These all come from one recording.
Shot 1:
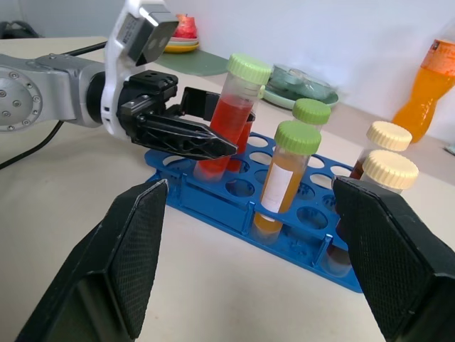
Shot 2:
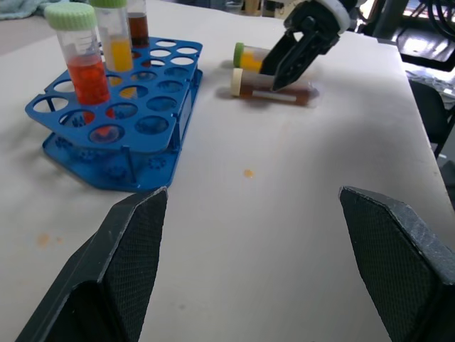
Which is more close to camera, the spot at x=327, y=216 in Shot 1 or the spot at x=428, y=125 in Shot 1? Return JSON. {"answer": "spot at x=327, y=216 in Shot 1"}
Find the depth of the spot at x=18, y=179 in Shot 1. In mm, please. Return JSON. {"answer_mm": 291}
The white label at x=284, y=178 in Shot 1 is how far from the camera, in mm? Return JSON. {"answer_mm": 217}
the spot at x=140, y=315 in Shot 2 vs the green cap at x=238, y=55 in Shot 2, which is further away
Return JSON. {"answer": "green cap at x=238, y=55 in Shot 2"}
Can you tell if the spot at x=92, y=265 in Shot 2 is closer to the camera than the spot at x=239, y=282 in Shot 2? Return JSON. {"answer": true}
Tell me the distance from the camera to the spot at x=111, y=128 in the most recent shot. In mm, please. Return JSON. {"answer_mm": 229}
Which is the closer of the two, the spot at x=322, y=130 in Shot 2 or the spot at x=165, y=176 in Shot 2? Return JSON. {"answer": "spot at x=165, y=176 in Shot 2"}
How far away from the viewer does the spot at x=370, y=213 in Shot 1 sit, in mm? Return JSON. {"answer_mm": 76}
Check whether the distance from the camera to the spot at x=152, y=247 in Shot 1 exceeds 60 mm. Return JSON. {"answer": true}
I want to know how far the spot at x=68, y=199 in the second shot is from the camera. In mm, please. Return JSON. {"answer_mm": 222}
